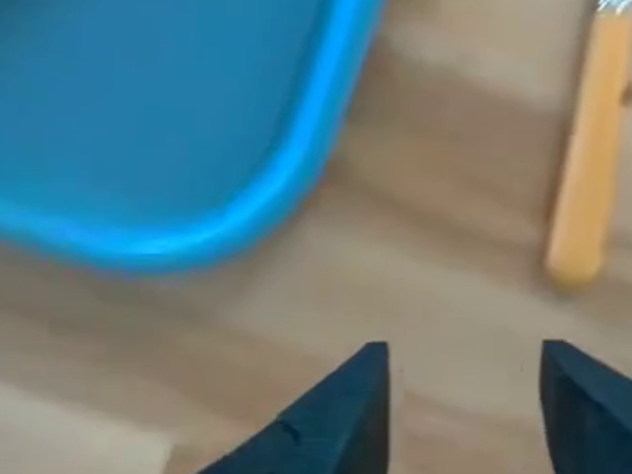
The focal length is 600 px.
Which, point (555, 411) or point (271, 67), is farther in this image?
point (271, 67)

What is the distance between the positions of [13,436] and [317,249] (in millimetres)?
139

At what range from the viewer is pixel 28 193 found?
232 millimetres

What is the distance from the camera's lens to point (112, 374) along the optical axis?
0.796ft

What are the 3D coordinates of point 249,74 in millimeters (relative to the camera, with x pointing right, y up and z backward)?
(-22, 57, -221)

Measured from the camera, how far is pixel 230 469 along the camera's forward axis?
0.208 ft

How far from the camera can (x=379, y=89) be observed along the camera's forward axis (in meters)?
0.218

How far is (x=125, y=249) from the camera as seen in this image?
8.41 inches

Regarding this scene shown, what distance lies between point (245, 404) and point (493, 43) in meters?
0.164

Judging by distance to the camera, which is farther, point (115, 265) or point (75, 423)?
point (75, 423)

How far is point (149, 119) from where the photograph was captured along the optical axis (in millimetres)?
227

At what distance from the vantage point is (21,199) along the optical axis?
8.91 inches

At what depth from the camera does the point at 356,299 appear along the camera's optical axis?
22.9 centimetres

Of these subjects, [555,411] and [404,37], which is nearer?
[555,411]

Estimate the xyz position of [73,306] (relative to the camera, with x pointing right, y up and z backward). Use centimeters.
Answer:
(-8.9, -2.6, -24.1)

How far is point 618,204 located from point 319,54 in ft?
0.397

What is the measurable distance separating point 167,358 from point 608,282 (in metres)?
0.171

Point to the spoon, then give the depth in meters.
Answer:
(594, 147), 0.206 meters
